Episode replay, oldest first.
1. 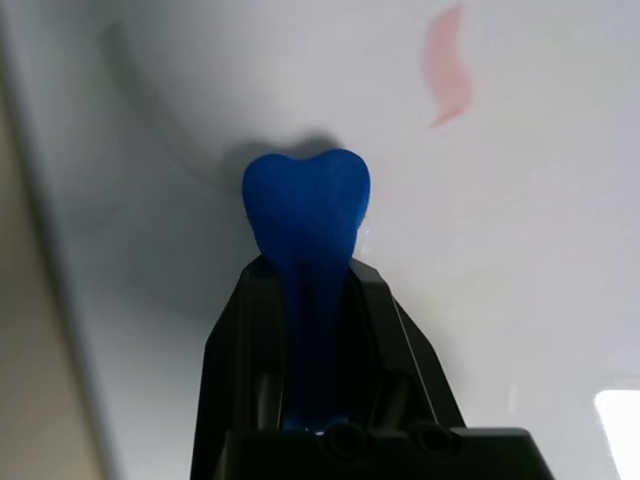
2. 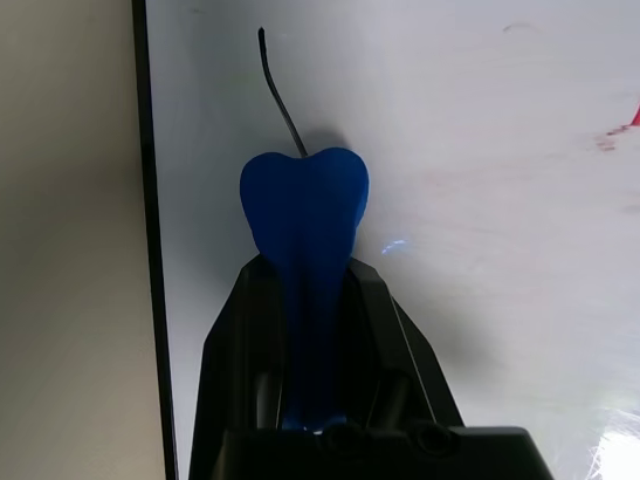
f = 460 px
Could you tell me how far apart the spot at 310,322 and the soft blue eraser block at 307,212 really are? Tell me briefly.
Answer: 3.0cm or so.
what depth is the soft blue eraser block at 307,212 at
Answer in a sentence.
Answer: I'd say 13.0cm.
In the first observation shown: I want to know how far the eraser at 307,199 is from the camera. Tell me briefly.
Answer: Close to 13.1cm.
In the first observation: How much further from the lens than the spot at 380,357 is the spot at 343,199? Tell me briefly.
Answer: 3.7cm more distance.
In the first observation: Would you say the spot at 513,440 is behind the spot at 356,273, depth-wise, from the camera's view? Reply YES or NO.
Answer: NO
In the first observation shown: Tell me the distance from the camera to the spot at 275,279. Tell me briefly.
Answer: 11.0cm, roughly.
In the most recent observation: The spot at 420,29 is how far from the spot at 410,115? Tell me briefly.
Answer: Somewhere around 2.2cm.
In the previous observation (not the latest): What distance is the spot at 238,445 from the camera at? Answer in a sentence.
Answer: It's roughly 6.4cm from the lens.
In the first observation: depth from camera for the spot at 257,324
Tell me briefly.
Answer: About 9.4cm from the camera.
